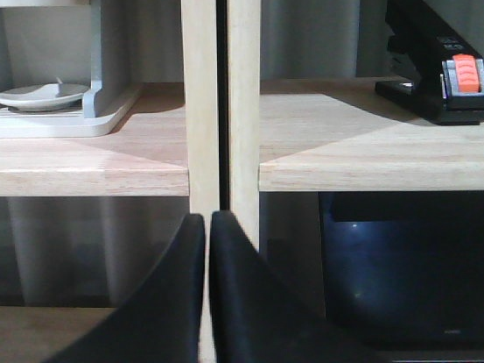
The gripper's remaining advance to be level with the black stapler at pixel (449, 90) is nine inches.
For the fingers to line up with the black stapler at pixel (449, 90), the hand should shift seven inches right.
